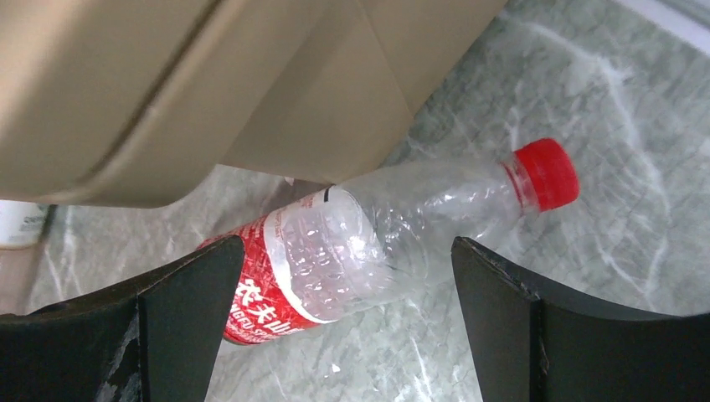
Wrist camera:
Question: farther from camera: the point at [19, 214] than the point at [485, 77]?
Answer: yep

Question: Along the viewing direction, how far away is the point at [174, 172]? I need it in centimeters.
Answer: 6.6 cm

Question: Depth of the point at [250, 322] from the viewer? I need it in centimeters.
Answer: 17.2 cm

Question: Need depth of the point at [73, 228] from the camera. I need it in centimeters.
Answer: 29.4 cm

Question: what is the distance from camera to the point at [521, 198] minus the distance to the point at [579, 331]
I need it in centimeters.
Answer: 9.5 cm

